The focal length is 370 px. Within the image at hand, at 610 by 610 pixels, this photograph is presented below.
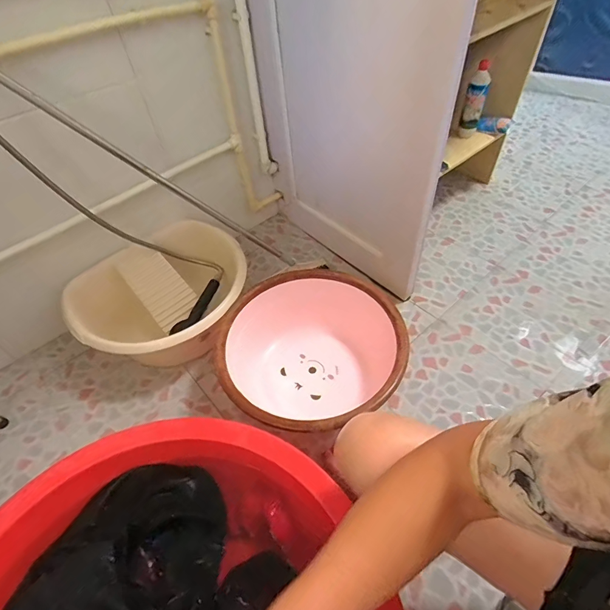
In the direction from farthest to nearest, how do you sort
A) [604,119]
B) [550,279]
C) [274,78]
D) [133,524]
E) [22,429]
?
[604,119] > [550,279] > [274,78] > [22,429] > [133,524]

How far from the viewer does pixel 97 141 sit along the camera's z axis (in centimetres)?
73.9

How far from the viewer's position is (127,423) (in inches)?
34.12

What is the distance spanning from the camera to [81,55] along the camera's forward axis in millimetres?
748

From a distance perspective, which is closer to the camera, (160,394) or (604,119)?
(160,394)

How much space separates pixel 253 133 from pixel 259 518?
3.222 ft

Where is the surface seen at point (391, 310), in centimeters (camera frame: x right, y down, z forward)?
(19.5, 1.2, 83.1)

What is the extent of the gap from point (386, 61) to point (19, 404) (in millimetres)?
1155

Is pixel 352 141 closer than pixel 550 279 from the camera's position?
Yes

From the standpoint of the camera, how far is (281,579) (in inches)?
22.86

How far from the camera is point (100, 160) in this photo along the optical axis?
0.886 metres

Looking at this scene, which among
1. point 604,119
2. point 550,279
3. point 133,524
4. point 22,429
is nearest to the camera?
point 133,524

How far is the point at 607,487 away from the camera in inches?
7.39

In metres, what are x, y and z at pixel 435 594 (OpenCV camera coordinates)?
(0.221, 0.490, 0.625)

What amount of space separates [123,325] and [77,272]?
0.258 meters

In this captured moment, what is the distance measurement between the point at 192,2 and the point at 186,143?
0.970ft

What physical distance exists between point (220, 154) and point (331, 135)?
0.316 metres

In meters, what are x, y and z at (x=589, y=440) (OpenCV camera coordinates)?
(0.152, 0.073, 0.198)

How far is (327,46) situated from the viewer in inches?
32.82

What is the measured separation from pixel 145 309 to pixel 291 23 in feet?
2.531

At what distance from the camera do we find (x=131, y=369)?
3.152ft

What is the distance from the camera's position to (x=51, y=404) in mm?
914
